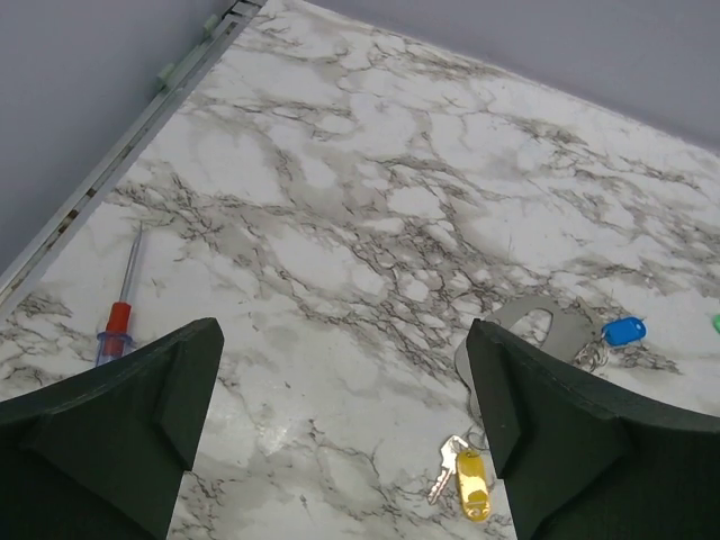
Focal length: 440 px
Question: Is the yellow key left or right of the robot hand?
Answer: Right.

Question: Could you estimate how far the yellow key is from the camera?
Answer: 33.3 centimetres.

